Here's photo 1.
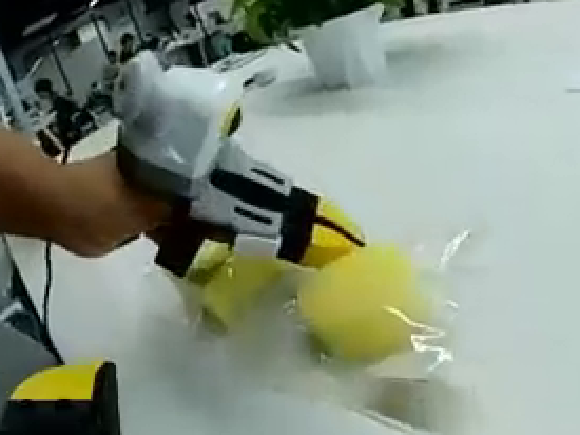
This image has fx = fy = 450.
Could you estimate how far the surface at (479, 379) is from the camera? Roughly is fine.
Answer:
22 centimeters
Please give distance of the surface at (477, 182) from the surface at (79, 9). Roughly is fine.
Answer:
654 centimeters
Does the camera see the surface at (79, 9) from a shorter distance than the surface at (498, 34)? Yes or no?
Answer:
no
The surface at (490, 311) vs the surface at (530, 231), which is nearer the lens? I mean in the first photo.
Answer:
the surface at (490, 311)
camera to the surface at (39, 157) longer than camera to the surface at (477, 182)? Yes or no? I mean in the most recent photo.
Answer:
no
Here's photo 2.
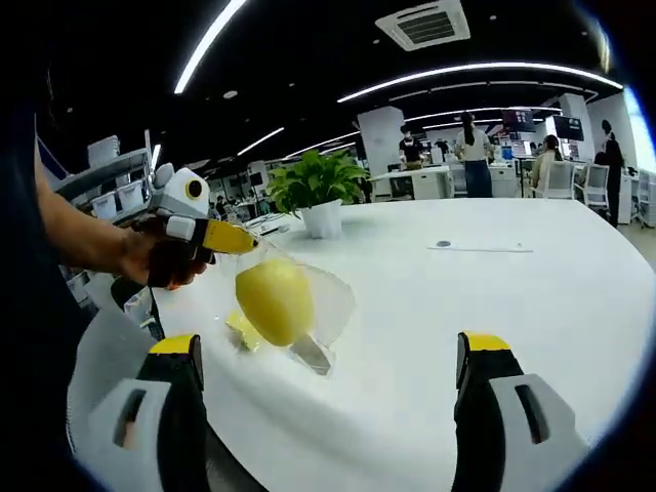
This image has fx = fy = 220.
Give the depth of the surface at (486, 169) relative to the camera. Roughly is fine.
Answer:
202 centimeters
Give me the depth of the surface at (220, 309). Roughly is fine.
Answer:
46 centimeters
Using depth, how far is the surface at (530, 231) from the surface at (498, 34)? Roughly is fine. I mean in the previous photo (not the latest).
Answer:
68 centimeters
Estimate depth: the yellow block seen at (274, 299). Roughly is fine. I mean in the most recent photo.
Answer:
14 centimeters
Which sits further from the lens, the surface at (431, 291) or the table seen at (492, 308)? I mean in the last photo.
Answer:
the surface at (431, 291)
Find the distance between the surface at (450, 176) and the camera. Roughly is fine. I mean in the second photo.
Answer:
281 centimeters
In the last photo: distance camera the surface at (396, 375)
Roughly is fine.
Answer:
21 centimeters
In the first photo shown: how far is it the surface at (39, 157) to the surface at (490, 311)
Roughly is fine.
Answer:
32 centimeters
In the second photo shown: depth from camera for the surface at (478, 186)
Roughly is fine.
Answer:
215 centimeters
